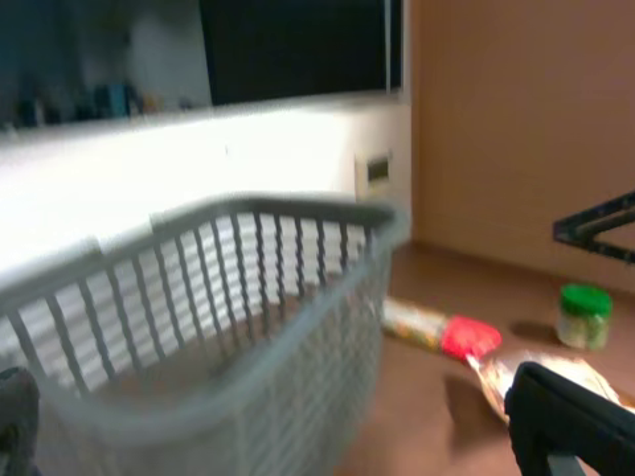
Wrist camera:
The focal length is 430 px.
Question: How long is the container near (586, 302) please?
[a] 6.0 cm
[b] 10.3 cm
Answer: [b] 10.3 cm

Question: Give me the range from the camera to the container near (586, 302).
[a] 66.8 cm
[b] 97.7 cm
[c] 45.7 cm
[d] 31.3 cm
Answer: [a] 66.8 cm

